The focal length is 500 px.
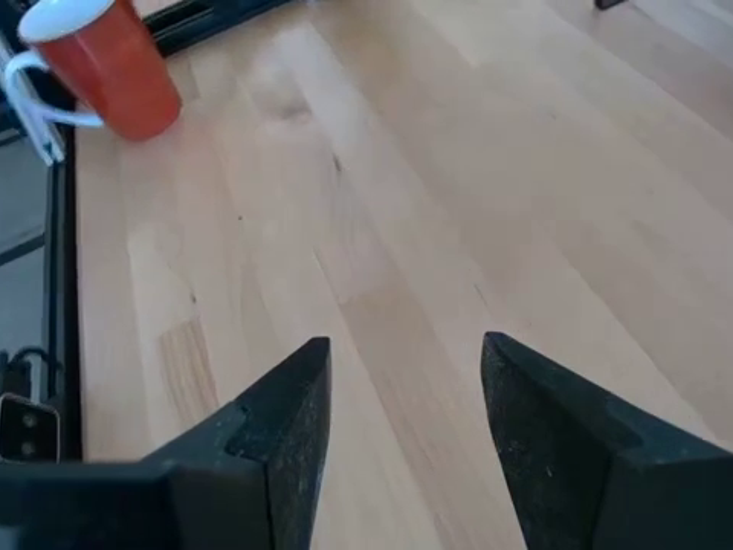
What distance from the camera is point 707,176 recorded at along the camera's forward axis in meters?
0.32

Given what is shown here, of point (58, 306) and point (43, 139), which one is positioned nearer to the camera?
point (58, 306)

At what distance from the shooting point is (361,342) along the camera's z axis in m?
0.31

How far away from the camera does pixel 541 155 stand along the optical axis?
0.36 m

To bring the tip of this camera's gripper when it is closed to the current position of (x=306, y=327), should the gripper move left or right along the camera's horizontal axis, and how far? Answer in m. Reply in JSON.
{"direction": "left", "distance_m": 0.049}

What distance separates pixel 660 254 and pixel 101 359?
381 mm

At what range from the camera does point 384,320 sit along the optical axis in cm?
31.8

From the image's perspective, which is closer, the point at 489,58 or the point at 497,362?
the point at 497,362

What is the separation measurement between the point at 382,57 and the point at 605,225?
27.5 cm

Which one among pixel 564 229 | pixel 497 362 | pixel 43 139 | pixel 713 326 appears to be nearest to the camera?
pixel 497 362

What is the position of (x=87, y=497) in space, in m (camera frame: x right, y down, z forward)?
(-0.020, 0.016, 0.034)

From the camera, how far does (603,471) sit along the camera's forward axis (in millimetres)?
63

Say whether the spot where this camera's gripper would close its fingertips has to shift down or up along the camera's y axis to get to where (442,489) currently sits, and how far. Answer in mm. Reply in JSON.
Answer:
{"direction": "down", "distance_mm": 91}

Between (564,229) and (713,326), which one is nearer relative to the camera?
(713,326)

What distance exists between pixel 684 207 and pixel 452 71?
0.741 ft

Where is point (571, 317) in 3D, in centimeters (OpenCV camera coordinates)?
(12.0, 2.5, 29.0)

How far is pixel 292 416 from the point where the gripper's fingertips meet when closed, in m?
0.04

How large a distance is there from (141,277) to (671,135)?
407mm

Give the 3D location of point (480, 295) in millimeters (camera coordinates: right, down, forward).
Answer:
(71, 13, 312)

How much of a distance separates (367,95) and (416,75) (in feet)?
0.16

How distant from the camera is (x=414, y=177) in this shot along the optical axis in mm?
380

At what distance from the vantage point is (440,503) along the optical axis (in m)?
0.25

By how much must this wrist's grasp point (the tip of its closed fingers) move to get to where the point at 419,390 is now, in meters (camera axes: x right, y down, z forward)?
(0.021, 0.047, 0.177)

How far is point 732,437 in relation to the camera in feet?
0.78

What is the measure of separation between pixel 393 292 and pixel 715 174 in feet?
0.73

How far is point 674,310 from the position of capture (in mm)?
278

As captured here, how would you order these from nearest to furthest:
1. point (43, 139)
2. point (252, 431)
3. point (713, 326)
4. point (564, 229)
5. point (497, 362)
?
point (252, 431) < point (497, 362) < point (713, 326) < point (564, 229) < point (43, 139)
